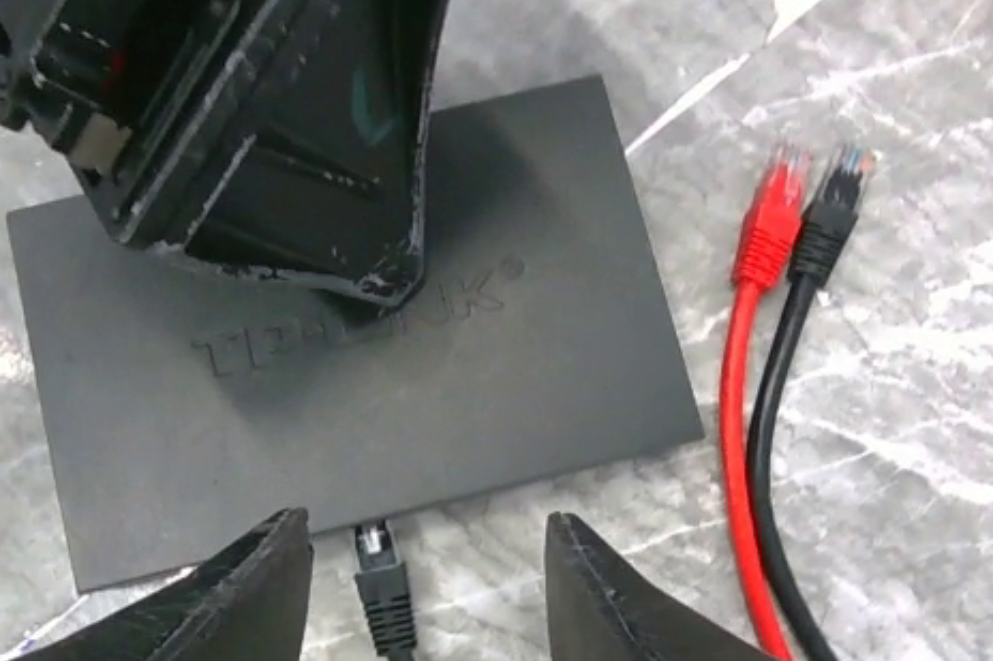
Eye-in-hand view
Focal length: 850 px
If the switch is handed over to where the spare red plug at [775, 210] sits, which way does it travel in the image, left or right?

right

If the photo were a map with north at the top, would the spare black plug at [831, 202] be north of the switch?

yes

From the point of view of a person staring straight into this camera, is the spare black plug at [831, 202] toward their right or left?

left

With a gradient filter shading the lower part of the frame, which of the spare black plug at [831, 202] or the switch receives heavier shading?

the switch

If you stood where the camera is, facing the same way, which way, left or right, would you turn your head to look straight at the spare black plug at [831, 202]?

right

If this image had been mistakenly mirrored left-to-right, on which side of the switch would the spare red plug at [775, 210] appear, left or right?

left

